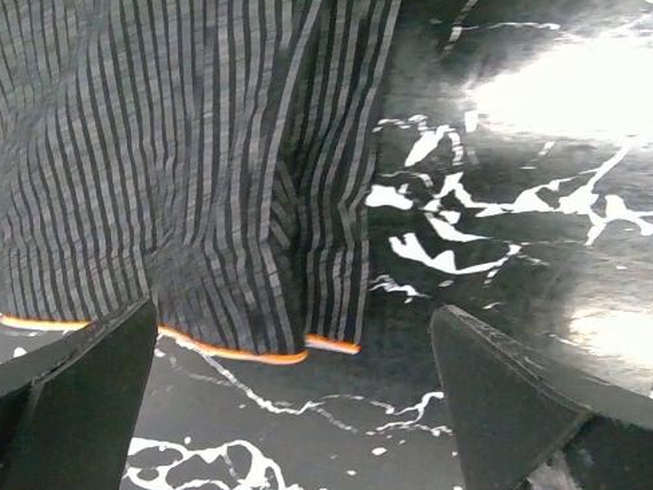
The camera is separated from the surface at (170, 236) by 19.1 centimeters.
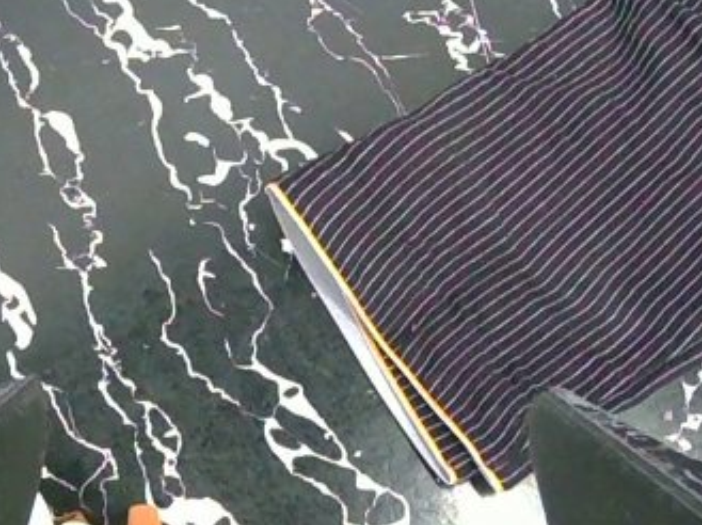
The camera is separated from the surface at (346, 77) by 39.8 centimeters.
